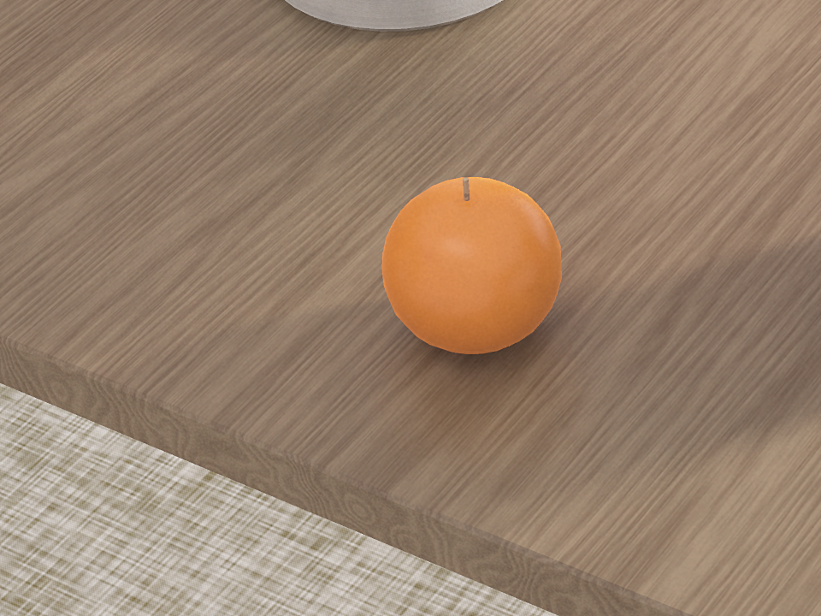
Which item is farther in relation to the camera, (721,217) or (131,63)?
(131,63)

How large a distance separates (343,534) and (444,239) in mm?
1167

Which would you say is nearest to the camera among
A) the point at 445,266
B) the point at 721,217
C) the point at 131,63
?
the point at 445,266

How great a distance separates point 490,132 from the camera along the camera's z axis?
127.0 cm

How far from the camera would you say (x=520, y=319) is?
1.11m

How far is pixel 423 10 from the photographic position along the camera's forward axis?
1331 millimetres

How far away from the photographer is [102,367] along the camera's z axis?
3.800ft

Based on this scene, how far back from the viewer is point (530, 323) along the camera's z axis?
1122mm

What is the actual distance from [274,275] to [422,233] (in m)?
0.11

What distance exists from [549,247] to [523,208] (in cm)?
1.9

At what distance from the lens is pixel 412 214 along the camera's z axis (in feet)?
3.68

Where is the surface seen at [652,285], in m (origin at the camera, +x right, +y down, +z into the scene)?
(0.104, -0.010, 1.174)

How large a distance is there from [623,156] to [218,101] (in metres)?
0.20

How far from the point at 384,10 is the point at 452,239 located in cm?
25.6

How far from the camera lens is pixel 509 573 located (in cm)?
106.7

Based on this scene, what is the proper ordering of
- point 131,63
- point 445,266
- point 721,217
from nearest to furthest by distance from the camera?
point 445,266, point 721,217, point 131,63

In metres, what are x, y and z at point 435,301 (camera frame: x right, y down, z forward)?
(0.010, -0.003, 1.107)

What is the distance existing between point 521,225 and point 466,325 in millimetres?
46

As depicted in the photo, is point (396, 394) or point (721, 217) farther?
point (721, 217)

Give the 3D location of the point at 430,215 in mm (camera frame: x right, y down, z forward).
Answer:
(8, -38, 1114)

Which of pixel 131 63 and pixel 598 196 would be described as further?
pixel 131 63

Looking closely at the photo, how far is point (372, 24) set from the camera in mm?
1337

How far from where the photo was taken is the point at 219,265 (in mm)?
1207
